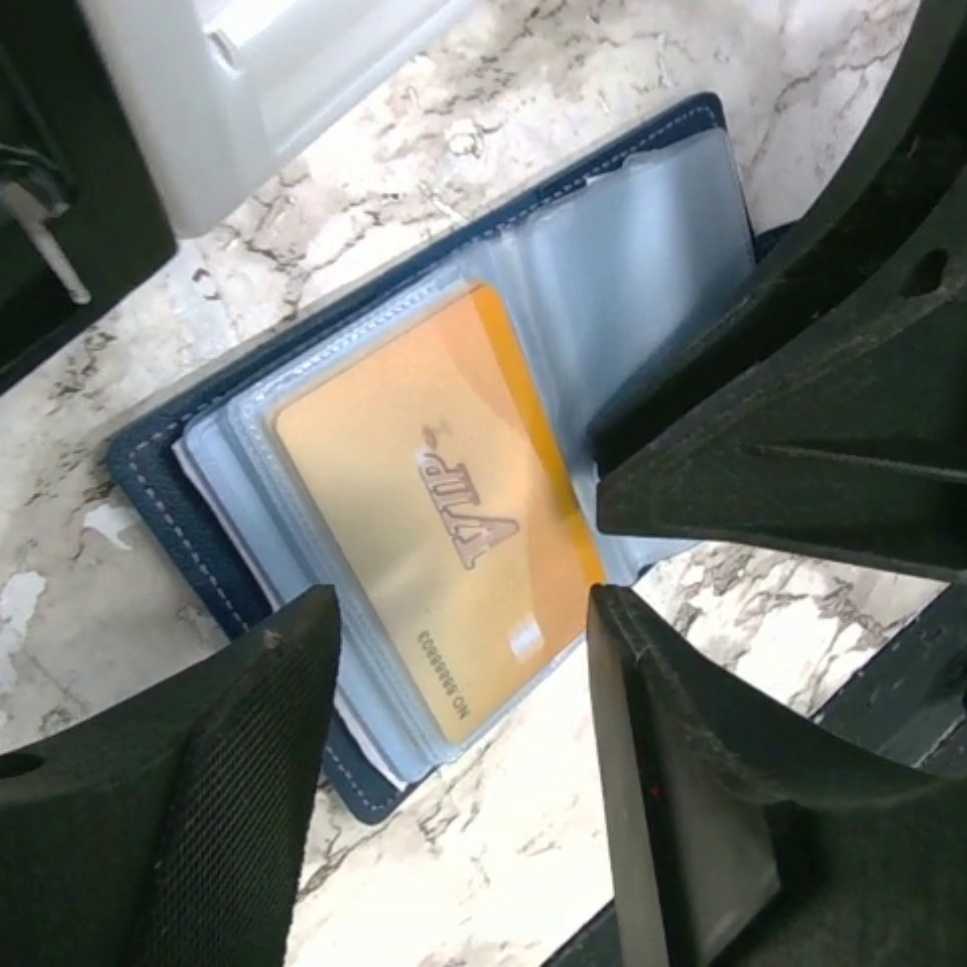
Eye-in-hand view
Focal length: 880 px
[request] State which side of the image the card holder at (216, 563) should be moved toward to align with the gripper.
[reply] right
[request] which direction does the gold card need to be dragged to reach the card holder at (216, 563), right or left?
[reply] left
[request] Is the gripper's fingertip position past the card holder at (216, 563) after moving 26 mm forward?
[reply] yes
